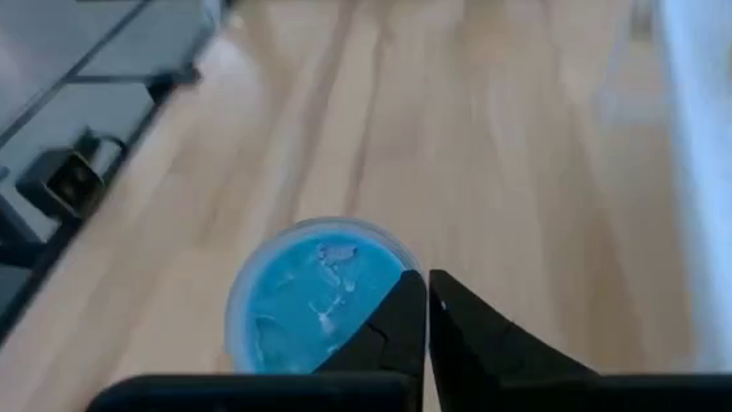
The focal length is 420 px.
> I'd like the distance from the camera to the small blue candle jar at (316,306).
10.9 cm
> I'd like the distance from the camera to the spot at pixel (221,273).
31.1 cm
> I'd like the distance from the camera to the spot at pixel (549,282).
27.3 cm
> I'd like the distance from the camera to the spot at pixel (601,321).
25.2 cm
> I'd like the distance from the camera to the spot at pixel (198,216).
35.2 cm
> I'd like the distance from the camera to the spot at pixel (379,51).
48.9 cm
